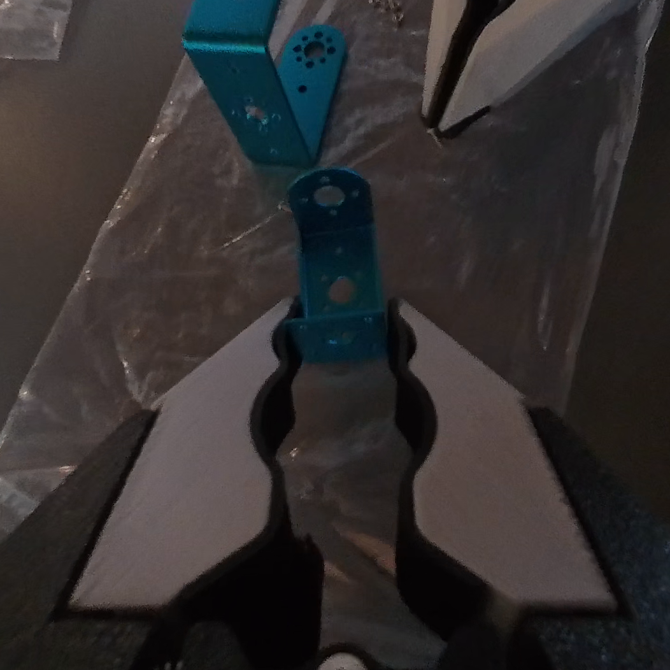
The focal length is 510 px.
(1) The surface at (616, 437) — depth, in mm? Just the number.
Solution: 143
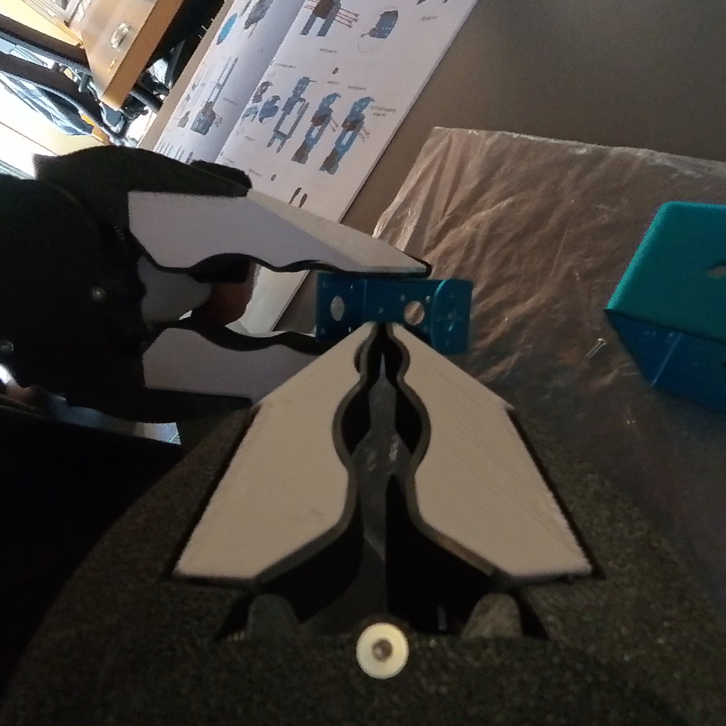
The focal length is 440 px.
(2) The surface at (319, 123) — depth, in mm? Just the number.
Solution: 307
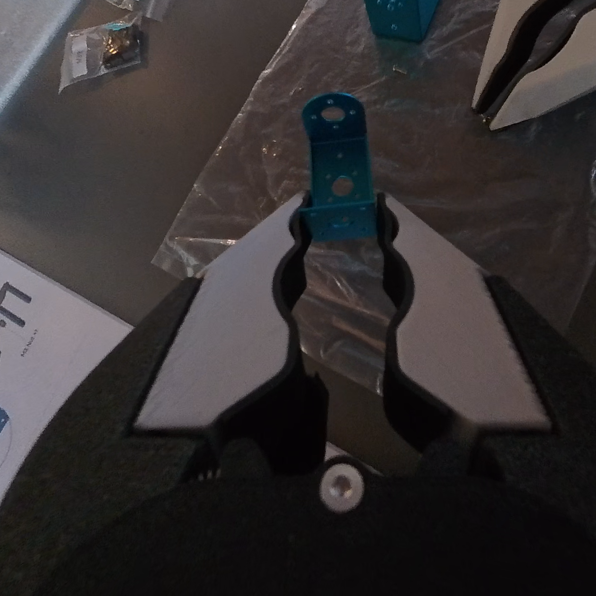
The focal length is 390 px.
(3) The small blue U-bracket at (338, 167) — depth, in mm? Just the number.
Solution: 141
